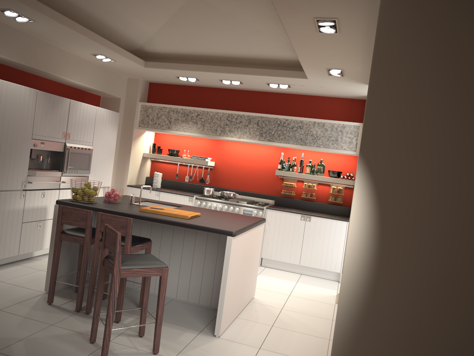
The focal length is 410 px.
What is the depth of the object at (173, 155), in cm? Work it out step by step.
Edges: (167, 155), (179, 155)
Physical span: about 22.5 cm
Span in the image = 179 - 167 = 12 px
Depth = focal length * physical span / span in the image = 410 * 22.5 / 12 = 768.8 cm
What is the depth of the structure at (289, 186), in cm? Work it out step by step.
Edges: (288, 177), (288, 196)
Physical span: about 34.9 cm
Span in the image = 196 - 177 = 19 px
Depth = focal length * physical span / span in the image = 410 * 34.9 / 19 = 753.1 cm
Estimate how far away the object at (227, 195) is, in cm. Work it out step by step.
Edges: (220, 194), (237, 195)
Physical span: about 33.1 cm
Span in the image = sqrt((237 - 220)^2 + (195 - 194)^2) = 17 px
Depth = focal length * physical span / span in the image = 410 * 33.1 / 17 = 798.3 cm
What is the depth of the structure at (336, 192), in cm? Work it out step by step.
Edges: (338, 184), (335, 203)
Physical span: about 33.6 cm
Span in the image = sqrt((338 - 335)^2 + (203 - 184)^2) = 19 px
Depth = focal length * physical span / span in the image = 410 * 33.6 / 19 = 725.1 cm
